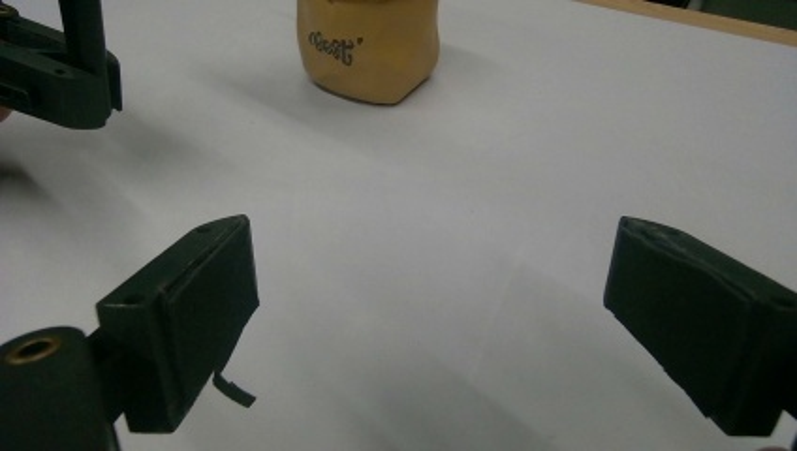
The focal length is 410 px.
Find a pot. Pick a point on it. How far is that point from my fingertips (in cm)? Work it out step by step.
Where the fingertips would meet: at (430, 249), depth ≈ 11.2 cm
Pot: at (371, 46), depth ≈ 21.0 cm
Forward = object depth − fingertip depth = 21.0 − 11.2 = 9.8 cm
Right of the fingertips ≈ -2.3 cm
Down from the fingertips ≈ -9.9 cm
Straight-line distance = √(forward² + right² + down²) = √(9.8² + (-2.3)² + (-9.9)²) = 14.1 cm
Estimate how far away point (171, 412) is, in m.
0.062
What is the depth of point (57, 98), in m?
0.147
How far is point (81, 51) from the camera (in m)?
0.147
